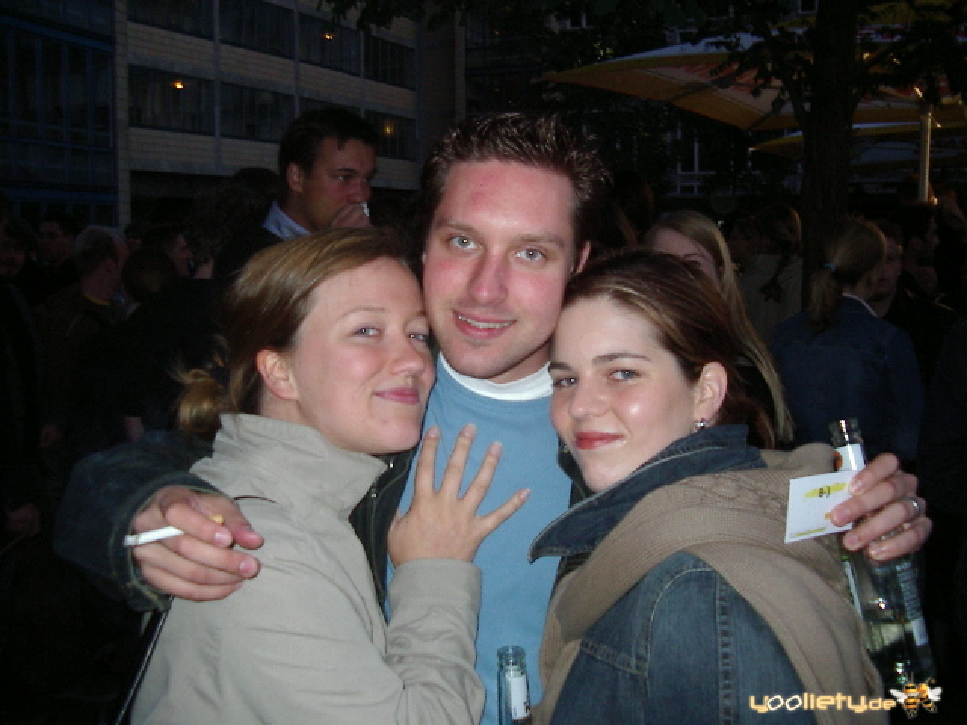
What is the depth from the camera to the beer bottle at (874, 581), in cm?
94.0
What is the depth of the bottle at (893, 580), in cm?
94.0
